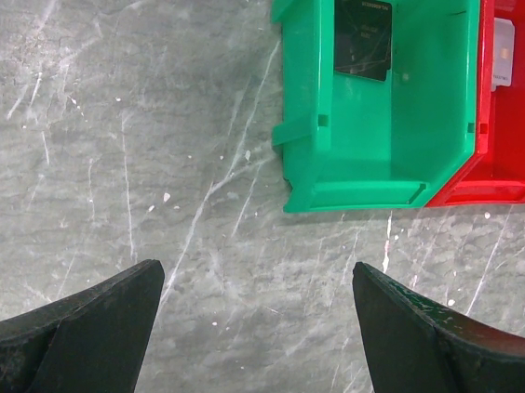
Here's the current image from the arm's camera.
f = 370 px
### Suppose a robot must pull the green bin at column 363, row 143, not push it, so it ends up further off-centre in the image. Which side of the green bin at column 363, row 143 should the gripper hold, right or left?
right

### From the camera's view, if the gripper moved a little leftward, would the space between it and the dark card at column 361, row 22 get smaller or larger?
larger

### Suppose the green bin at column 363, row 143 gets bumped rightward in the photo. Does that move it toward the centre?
no

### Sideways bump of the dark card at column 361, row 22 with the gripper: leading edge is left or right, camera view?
right

